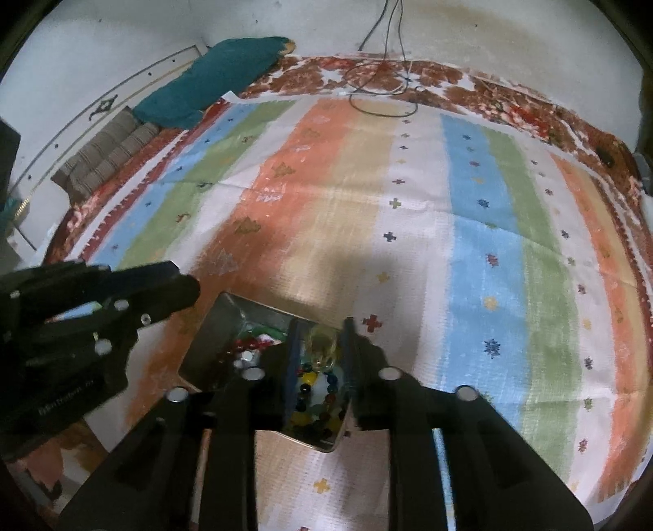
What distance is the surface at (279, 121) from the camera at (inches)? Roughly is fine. 20 inches
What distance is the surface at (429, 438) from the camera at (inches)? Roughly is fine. 2 inches
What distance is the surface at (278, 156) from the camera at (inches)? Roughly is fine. 17 inches
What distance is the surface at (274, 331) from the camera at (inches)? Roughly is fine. 10 inches
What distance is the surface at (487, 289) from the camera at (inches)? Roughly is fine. 10 inches
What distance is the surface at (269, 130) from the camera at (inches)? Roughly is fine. 19 inches
